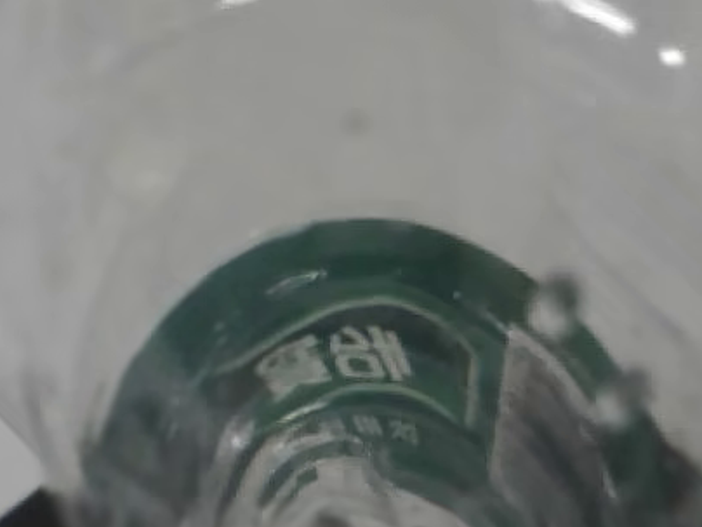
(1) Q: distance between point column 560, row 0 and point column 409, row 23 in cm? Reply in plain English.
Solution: Somewhere around 6.8 cm.
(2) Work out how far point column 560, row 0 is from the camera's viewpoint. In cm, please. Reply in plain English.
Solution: Looks like 37.0 cm.
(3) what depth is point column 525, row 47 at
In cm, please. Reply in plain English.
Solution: 37.3 cm.
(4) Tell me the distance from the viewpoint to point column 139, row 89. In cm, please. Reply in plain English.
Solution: Roughly 37.7 cm.
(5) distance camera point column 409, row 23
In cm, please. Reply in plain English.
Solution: Around 36.8 cm.
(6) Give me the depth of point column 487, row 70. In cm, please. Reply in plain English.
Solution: The camera is 37.2 cm from point column 487, row 70.
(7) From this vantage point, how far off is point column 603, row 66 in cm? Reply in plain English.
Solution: It's roughly 37.6 cm from the lens.
